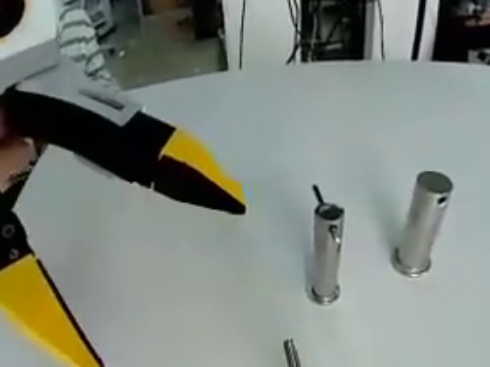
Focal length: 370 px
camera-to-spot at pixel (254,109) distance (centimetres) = 40
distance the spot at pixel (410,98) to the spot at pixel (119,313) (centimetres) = 37
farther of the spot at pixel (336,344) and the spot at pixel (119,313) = spot at pixel (119,313)
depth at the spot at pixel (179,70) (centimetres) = 275
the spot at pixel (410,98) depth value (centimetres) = 40
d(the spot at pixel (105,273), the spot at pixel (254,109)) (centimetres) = 24
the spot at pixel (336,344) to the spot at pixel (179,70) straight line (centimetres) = 281
